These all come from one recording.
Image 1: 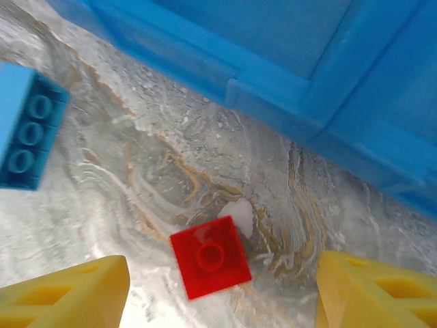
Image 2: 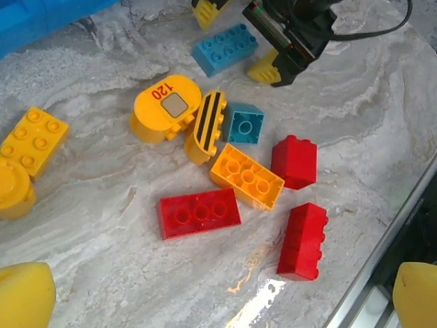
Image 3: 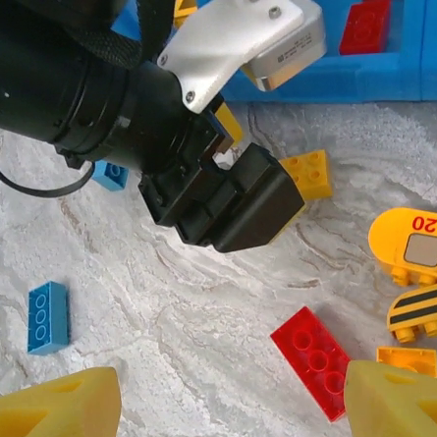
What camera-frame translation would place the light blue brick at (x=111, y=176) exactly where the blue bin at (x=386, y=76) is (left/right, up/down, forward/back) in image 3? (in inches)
right: 9.0 / up: 1.8 / back: 5.6
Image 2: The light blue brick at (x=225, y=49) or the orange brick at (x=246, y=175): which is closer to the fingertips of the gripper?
orange brick
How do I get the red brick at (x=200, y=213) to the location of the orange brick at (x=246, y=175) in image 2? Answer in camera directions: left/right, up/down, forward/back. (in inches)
right: 1.5 / up: 1.1 / forward: 1.0
